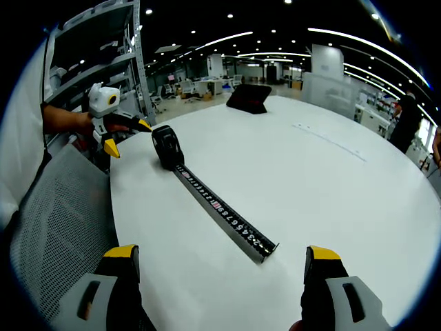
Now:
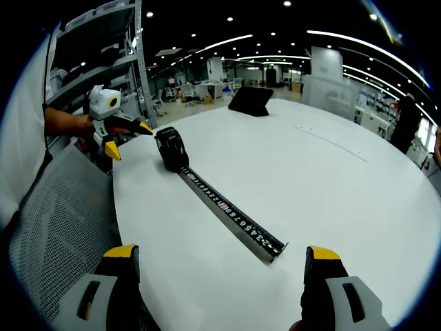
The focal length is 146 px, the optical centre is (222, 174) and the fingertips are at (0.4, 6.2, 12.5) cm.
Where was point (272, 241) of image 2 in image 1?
[263, 241]
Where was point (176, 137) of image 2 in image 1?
[170, 136]
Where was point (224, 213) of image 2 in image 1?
[216, 212]
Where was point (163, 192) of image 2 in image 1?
[159, 190]
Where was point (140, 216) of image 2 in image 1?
[136, 214]
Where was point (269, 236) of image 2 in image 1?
[260, 236]
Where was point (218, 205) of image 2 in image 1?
[211, 204]
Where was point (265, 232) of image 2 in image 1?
[257, 232]
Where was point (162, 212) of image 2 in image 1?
[157, 210]
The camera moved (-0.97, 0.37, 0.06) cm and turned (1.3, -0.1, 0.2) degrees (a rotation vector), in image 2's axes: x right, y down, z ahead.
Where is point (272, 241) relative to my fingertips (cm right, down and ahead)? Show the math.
In image 1: (263, 241)
Lens distortion: too large to triangulate
Depth by eye ≈ 15.5 cm
Right of the camera ≈ 6.0 cm
Down from the camera ≈ 8.0 cm
From the fingertips = (right, down, depth) - fingertips = (6.0, 8.0, 15.5) - (0.4, 6.2, 12.5) = (5.6, 1.8, 3.0) cm
Between the fingers? no
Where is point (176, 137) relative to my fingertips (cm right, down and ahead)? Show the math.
In image 1: (170, 136)
Lens distortion: small
With the camera's turn undone = (170, 136) rotated by (-1.3, 0.1, -0.2) degrees = (170, 140)
Disparity in x = 170 - 176 = -6 px, too small to triangulate
Depth by eye ≈ 28.4 cm
Right of the camera ≈ -9.6 cm
Down from the camera ≈ -7.7 cm
From the fingertips = (right, down, depth) - fingertips = (-9.6, -7.7, 28.4) - (0.4, 6.2, 12.5) = (-10.0, -13.9, 15.9) cm
Between the fingers? no
